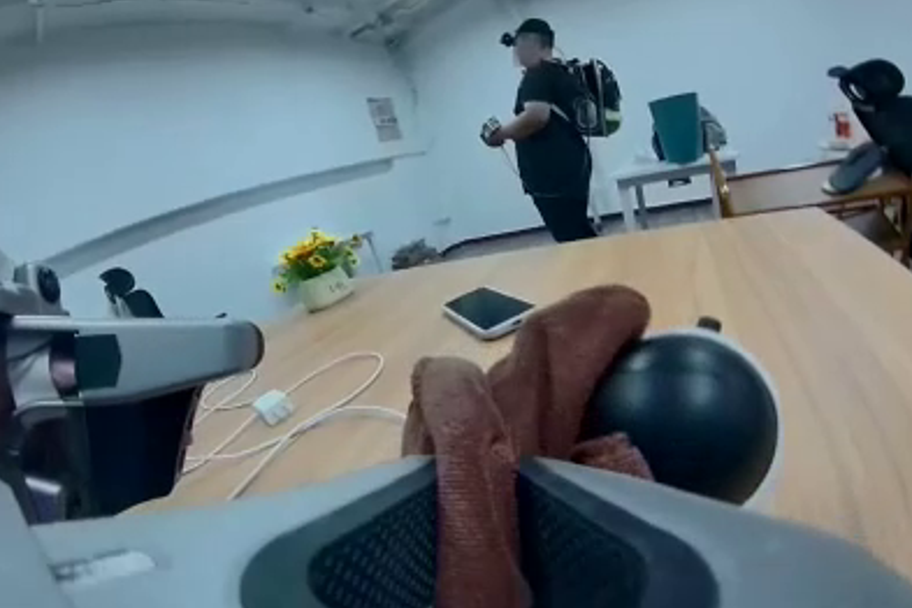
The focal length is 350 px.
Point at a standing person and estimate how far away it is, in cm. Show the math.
Position in the image: (553, 138)
Edge pixels: (481, 134), (583, 129)
Size in pixels = sqrt((583 - 481)**2 + (134 - 129)**2) = 102 px
True size ~ 52.4 cm
Depth = focal length * true size / size in pixels = 350 * 52.4 / 102 = 179.8 cm
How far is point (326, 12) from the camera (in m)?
2.74
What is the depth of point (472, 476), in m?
0.08
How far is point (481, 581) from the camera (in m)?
0.07
